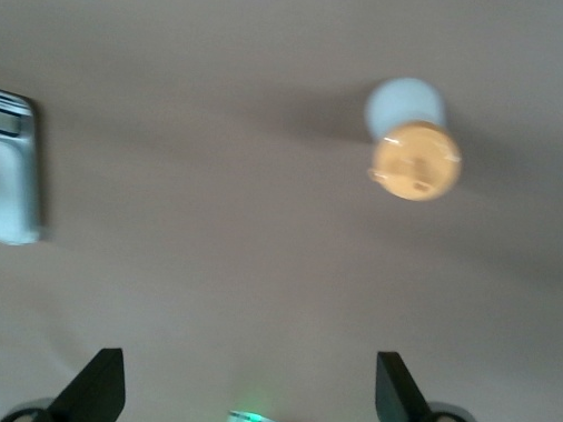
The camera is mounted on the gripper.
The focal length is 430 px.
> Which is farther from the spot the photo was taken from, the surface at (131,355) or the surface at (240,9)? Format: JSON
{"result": "surface at (131,355)"}
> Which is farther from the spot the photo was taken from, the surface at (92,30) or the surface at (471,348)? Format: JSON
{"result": "surface at (471,348)"}
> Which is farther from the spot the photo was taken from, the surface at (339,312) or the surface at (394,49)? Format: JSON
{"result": "surface at (339,312)"}
